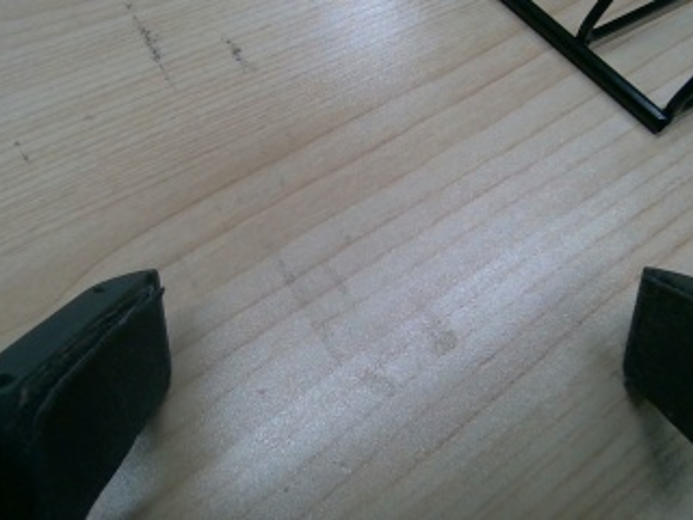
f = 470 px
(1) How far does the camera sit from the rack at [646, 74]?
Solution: 5.3 in
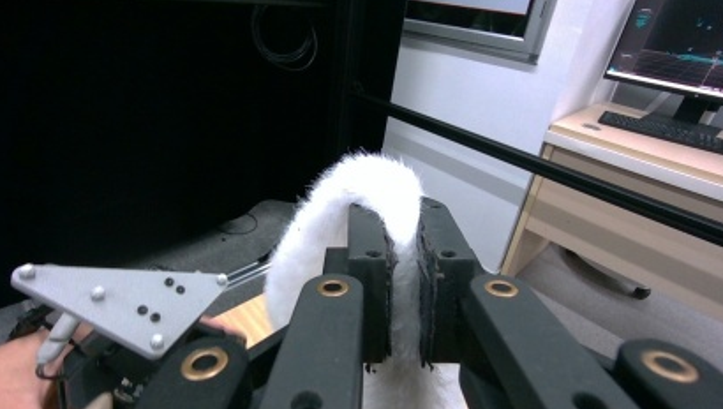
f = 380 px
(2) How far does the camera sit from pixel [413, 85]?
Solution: 62.6 in
